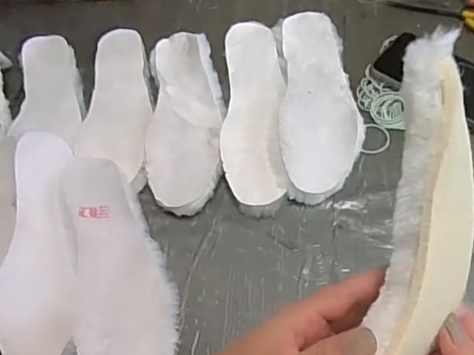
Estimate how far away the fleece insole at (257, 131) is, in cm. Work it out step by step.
Edge pixels: (250, 22), (255, 216)
True span: about 22.8 cm
Apparent span = sqrt((255 - 250)^2 + (216 - 22)^2) = 194 px
Focal length: about 500 px
Depth = focal length * true span / apparent span = 500 * 22.8 / 194 = 58.8 cm
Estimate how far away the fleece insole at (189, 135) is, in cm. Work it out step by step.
Edge pixels: (191, 32), (180, 215)
True span: about 22.2 cm
Apparent span = sqrt((191 - 180)^2 + (215 - 32)^2) = 183 px
Depth = focal length * true span / apparent span = 500 * 22.2 / 183 = 60.7 cm
